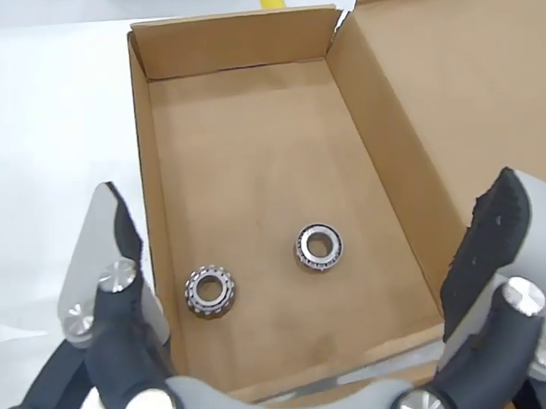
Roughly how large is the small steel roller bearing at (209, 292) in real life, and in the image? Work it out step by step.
True span ≈ 3.7 cm
Edges: (209, 265), (209, 318)
Apparent span = 318 − 265 = 53 px
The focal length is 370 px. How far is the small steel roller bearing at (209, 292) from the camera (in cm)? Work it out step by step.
Depth = focal length × true span ÷ apparent span = 370 × 3.7 ÷ 53 = 25.8 cm
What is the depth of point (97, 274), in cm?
8.6
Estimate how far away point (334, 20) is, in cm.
38.0
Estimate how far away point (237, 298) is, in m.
0.280
